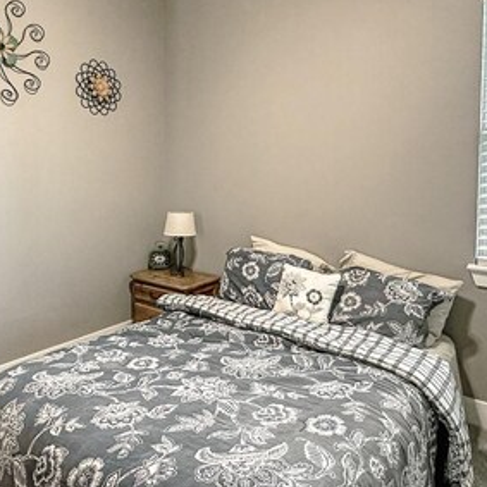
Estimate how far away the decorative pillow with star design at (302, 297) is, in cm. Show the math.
Endpoints: (278, 284), (334, 298)
Real size ≈ 30.3 cm
Size in pixels = √((334 − 278)² + (298 − 284)²) = 58 px
Focal length ≈ 450 px
Distance from the camera = focal length × real size / size in pixels = 450 × 30.3 / 58 = 235.1 cm
